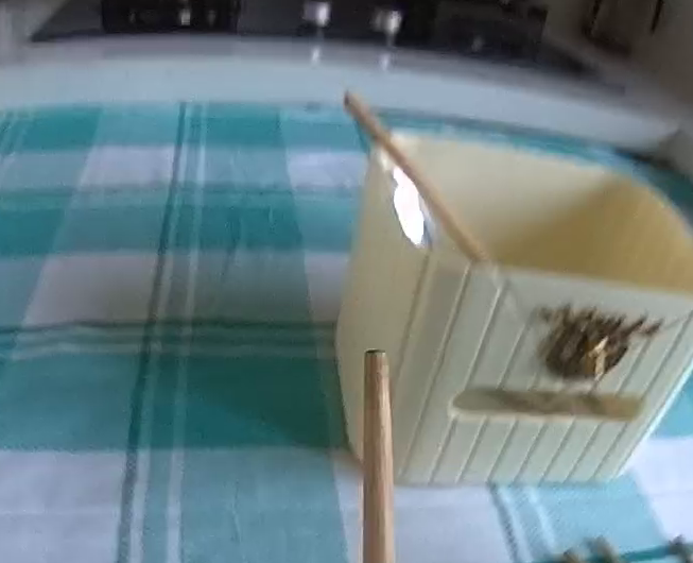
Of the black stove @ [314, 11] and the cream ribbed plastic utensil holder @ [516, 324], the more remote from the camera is the black stove.
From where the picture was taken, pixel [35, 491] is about 0.264 metres away.
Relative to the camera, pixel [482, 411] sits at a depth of 0.277 metres.
